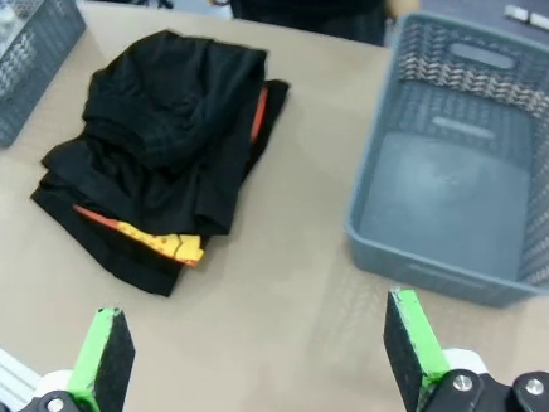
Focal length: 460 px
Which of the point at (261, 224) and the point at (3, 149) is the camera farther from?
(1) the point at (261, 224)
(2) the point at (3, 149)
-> (2) the point at (3, 149)
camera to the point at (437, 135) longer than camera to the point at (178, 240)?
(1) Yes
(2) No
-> (1) Yes
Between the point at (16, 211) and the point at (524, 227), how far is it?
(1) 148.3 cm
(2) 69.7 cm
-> (2) 69.7 cm
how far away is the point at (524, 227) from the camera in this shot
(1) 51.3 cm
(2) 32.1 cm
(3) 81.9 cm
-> (1) 51.3 cm
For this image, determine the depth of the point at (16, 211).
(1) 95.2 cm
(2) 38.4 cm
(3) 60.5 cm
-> (3) 60.5 cm
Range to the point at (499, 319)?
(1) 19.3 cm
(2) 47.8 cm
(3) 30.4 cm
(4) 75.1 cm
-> (2) 47.8 cm
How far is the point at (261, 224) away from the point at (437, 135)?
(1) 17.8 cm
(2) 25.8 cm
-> (2) 25.8 cm
